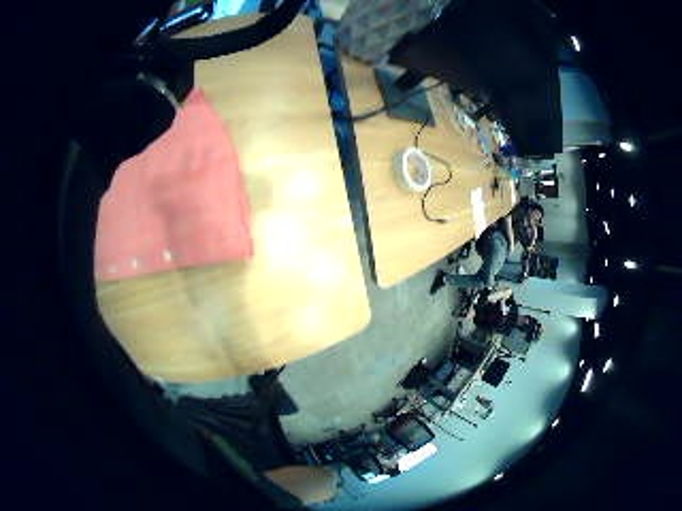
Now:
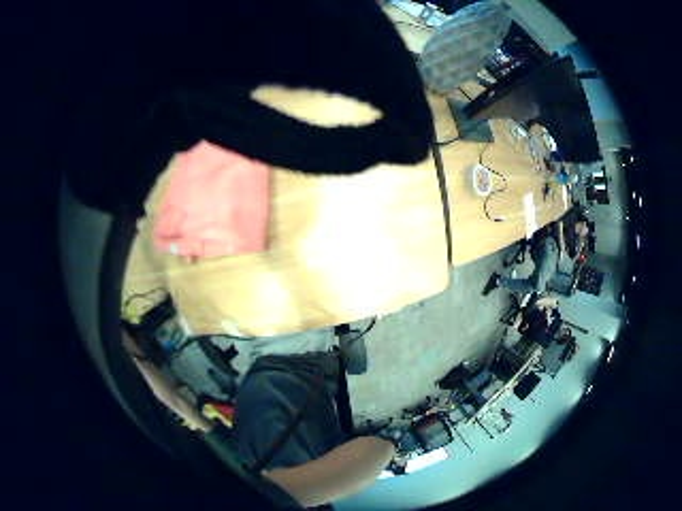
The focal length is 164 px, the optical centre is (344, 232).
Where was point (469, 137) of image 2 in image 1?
[401, 114]
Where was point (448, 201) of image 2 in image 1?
[366, 200]
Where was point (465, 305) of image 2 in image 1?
[413, 306]
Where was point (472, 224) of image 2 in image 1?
[404, 229]
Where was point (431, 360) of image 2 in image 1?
[387, 365]
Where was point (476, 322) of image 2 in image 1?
[427, 321]
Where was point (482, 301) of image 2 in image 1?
[430, 299]
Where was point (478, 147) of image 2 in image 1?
[412, 127]
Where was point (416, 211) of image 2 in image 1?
[302, 219]
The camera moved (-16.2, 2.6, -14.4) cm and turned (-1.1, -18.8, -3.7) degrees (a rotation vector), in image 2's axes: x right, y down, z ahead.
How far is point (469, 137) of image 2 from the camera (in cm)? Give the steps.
In image 1: (401, 114)
Lens distortion: too large to triangulate
Estimated depth: about 42.8 cm
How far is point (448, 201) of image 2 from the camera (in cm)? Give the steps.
In image 1: (366, 200)
Lens distortion: too large to triangulate
Estimated depth: about 45.4 cm
